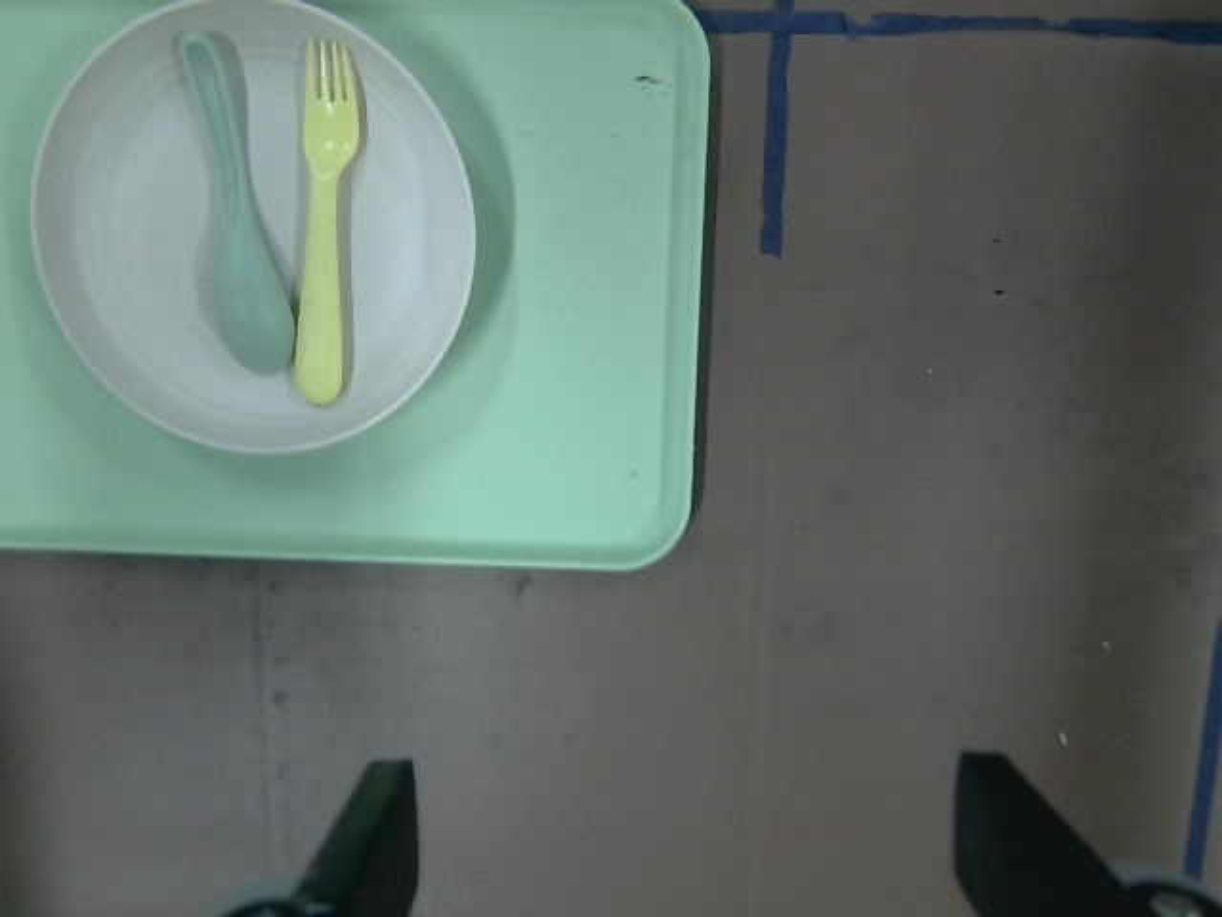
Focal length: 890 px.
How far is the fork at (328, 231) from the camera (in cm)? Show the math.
Physical size ≈ 15.9 cm
Edge pixels: (322, 404), (335, 43)
Apparent size = √((335 − 322)² + (404 − 43)²) = 361 px
Distance = focal length × physical size / apparent size = 890 × 15.9 / 361 = 39.2 cm
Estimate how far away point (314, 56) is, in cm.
38.9
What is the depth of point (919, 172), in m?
0.403
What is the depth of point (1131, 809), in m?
0.456
